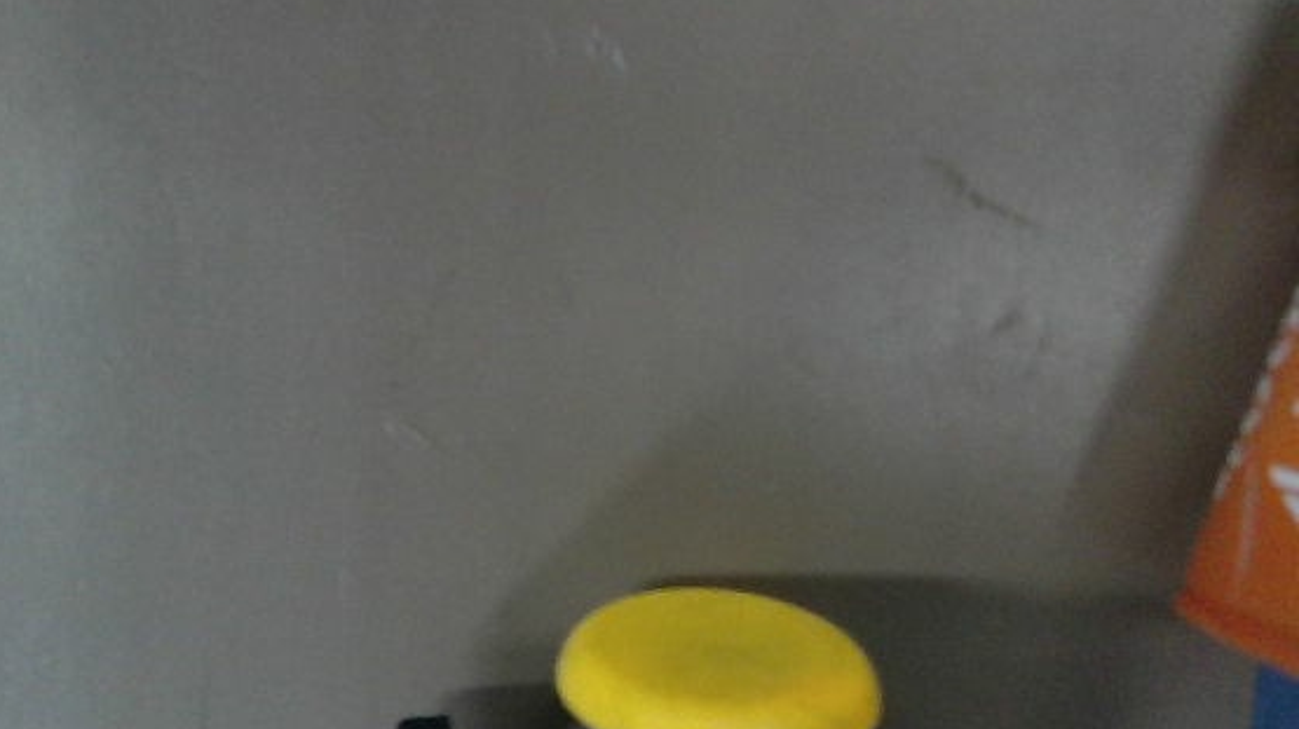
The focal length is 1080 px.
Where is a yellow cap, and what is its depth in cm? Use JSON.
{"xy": [723, 690], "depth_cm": 12.5}
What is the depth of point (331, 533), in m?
0.15
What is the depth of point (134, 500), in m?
0.15
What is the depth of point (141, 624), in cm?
15.4
